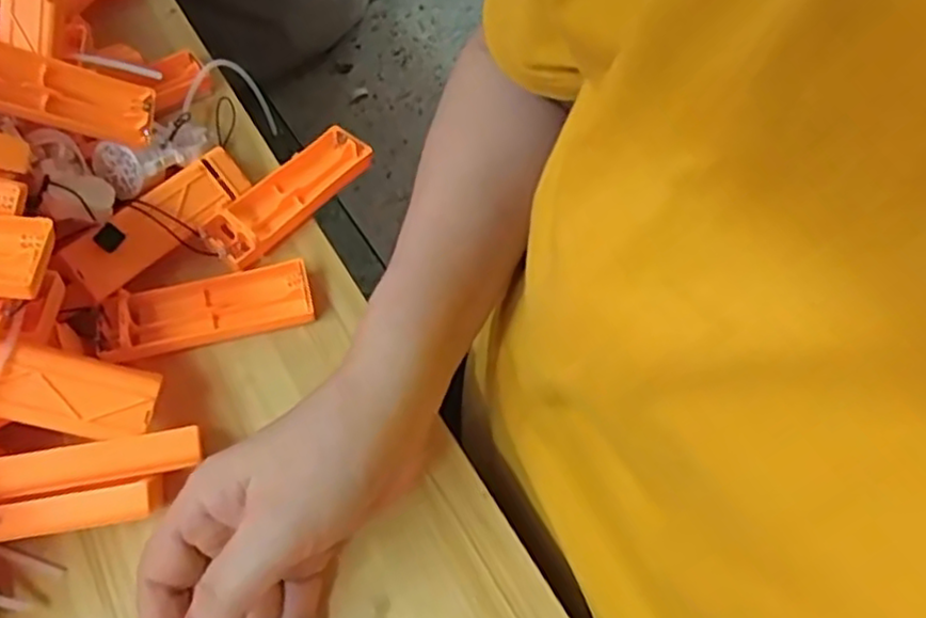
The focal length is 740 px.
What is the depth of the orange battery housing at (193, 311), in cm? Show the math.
Endpoints: (99, 334), (310, 286)
Physical span ≈ 11.3 cm
Span in pixels = √((310 - 99)² + (334 - 286)²) = 216 px
Depth = focal length · physical span / span in pixels = 740 · 11.3 / 216 = 38.7 cm
